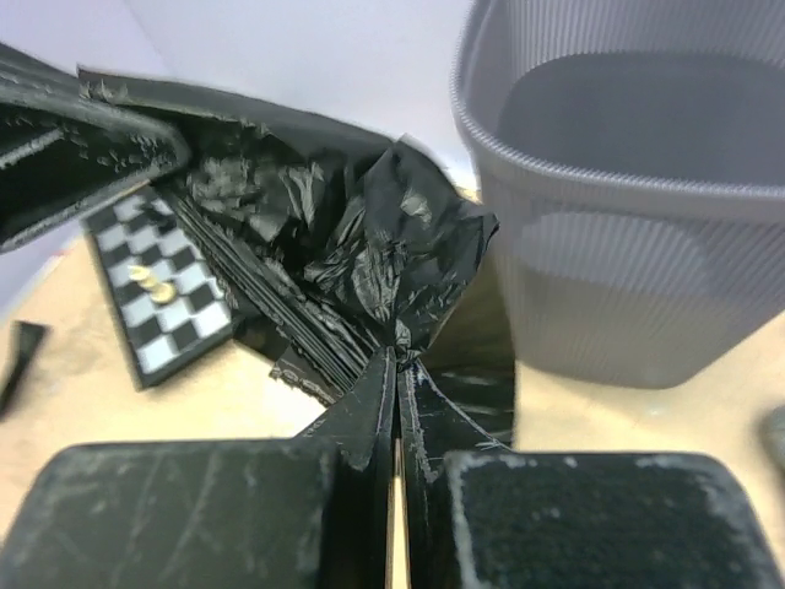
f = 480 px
The physical width of the trash bag at (336, 230) comes out to 6.5 cm.
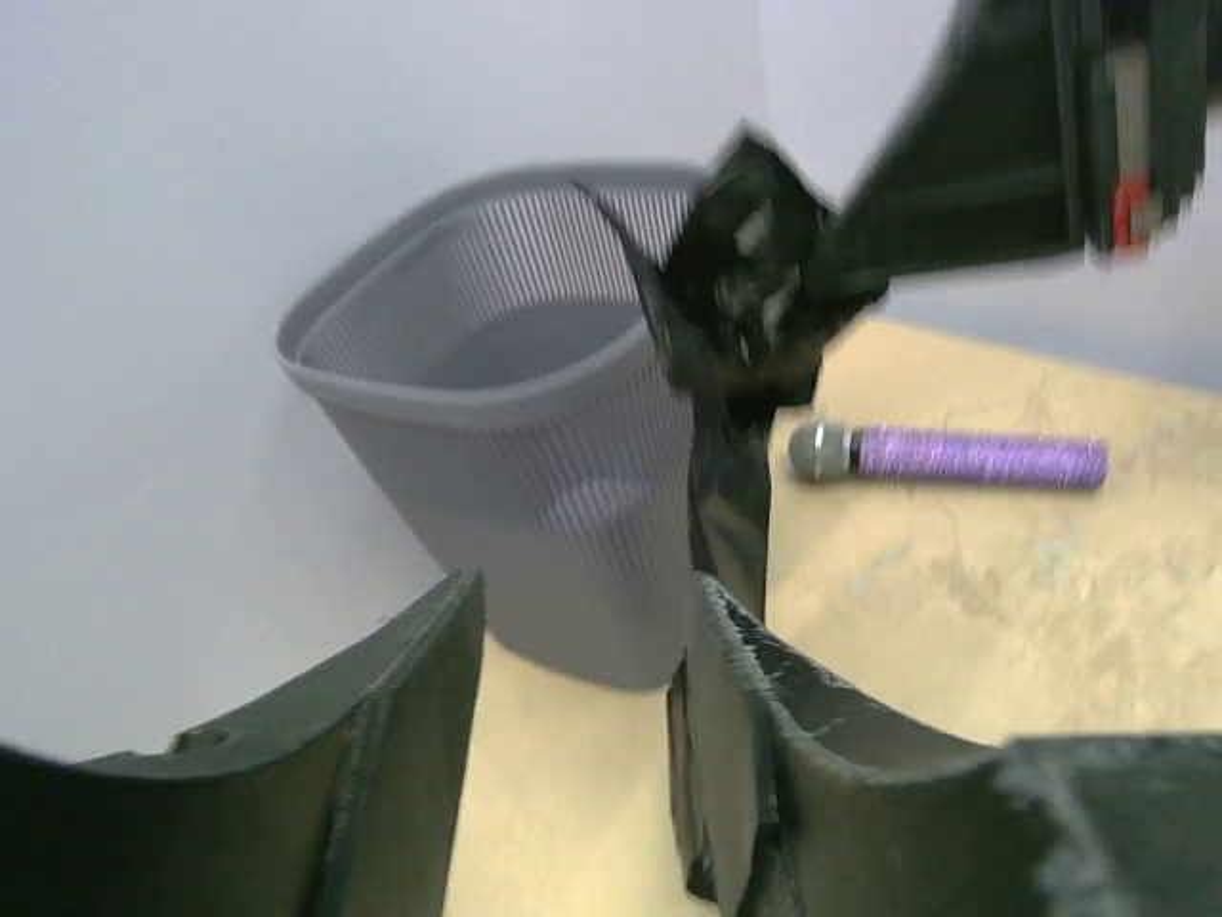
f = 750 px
The physical width of the purple glittery microphone comes out to 4.1 cm.
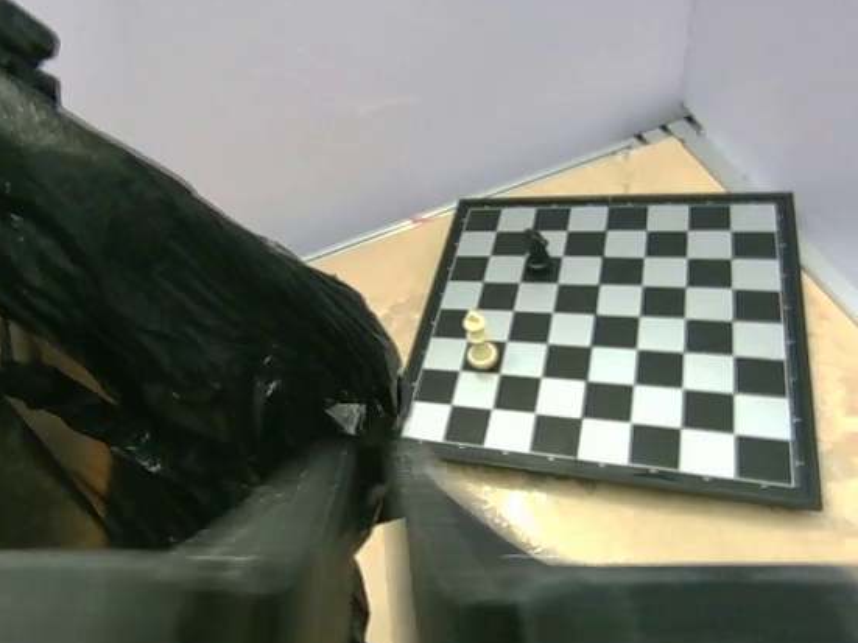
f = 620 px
The physical width of the chessboard comes out to 31.5 cm.
